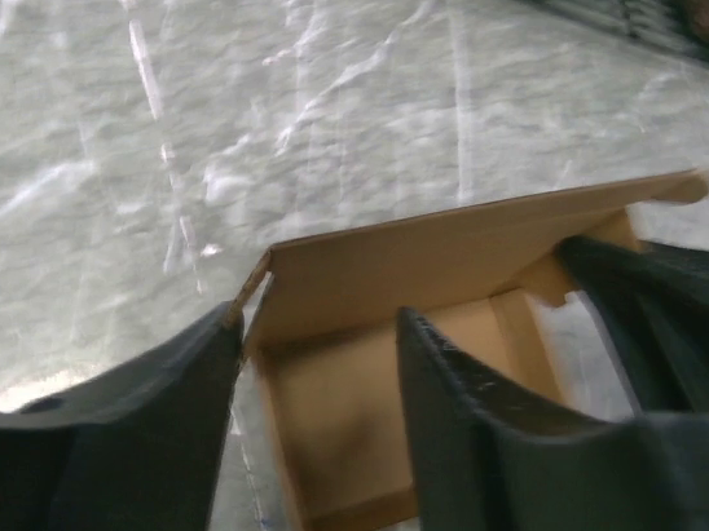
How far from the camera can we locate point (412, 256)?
0.162 metres

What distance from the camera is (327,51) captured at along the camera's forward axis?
1.000ft

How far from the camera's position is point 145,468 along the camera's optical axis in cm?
7.4

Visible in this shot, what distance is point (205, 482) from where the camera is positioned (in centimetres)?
10.6

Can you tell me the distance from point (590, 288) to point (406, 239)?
8.9cm

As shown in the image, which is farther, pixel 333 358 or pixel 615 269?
pixel 333 358

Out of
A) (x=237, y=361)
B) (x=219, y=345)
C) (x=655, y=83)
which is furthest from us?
(x=655, y=83)

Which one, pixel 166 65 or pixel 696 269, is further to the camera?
pixel 166 65

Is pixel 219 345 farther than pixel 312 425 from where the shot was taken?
No

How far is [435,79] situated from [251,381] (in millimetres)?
221

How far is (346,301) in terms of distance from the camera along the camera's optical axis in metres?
0.197

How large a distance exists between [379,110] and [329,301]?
158 millimetres

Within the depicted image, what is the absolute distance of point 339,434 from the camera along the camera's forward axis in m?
0.236

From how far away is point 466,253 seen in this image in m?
0.179

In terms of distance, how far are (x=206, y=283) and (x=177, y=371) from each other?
15.2 centimetres

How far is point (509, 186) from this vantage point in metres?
0.318

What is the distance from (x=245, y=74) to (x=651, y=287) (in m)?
0.227

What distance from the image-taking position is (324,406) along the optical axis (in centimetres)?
23.8

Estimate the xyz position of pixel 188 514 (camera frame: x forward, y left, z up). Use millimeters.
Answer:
(95, 32, -47)

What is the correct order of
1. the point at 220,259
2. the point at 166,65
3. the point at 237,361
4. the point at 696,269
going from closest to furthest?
the point at 237,361 < the point at 696,269 < the point at 220,259 < the point at 166,65

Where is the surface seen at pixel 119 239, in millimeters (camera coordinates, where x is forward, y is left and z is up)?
(232, 110, 12)

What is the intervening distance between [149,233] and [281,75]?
0.121 metres

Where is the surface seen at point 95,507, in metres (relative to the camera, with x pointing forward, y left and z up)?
(0.061, 0.032, -0.030)
